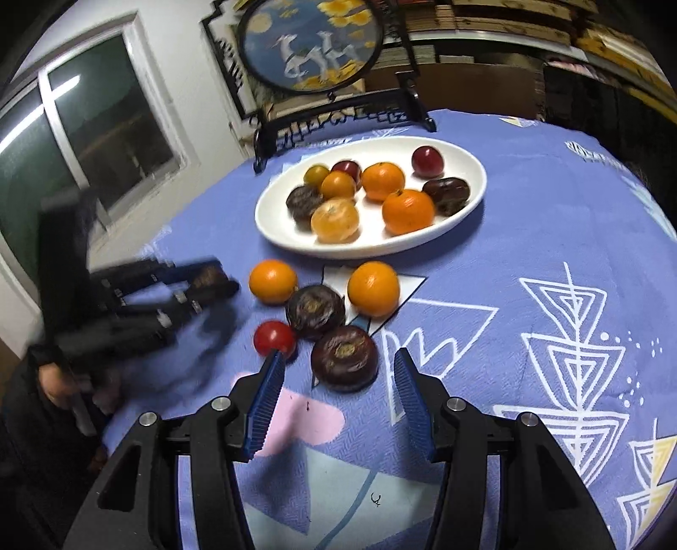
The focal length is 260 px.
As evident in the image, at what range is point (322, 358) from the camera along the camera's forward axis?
148mm

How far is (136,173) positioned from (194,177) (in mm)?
342

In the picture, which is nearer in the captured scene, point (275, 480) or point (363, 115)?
point (275, 480)

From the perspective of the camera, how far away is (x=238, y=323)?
0.21 m

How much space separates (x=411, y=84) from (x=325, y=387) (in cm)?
60.2

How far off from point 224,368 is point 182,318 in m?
0.06

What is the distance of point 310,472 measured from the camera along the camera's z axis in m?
0.12

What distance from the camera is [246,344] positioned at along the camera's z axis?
193 mm

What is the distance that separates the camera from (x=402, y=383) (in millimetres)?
107

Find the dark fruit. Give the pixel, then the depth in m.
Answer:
[210,277], 0.194 m

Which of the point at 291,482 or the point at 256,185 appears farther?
the point at 256,185

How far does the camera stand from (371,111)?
0.48m

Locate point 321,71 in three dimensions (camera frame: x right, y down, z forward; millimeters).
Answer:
(-40, -455, 407)

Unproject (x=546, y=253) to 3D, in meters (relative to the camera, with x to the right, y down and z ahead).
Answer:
(0.178, -0.030, 0.174)

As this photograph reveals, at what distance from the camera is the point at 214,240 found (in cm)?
33.3

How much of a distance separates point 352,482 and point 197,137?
1.57 meters

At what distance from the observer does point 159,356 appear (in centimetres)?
20.5

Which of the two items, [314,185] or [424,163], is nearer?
[424,163]
